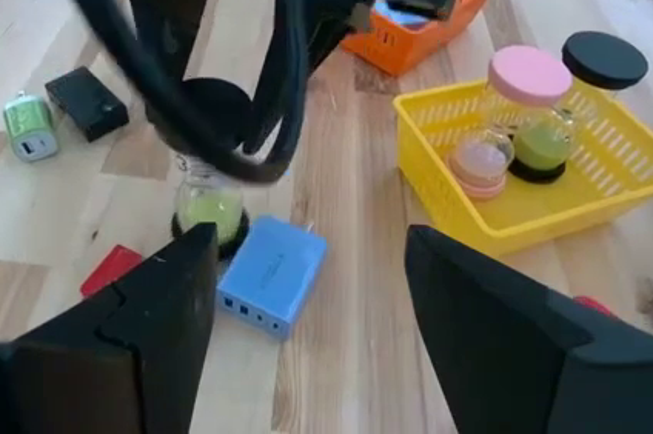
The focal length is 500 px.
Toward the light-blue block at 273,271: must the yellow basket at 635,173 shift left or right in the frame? left
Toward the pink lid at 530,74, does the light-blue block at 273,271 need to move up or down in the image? up
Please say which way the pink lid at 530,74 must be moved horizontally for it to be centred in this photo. left
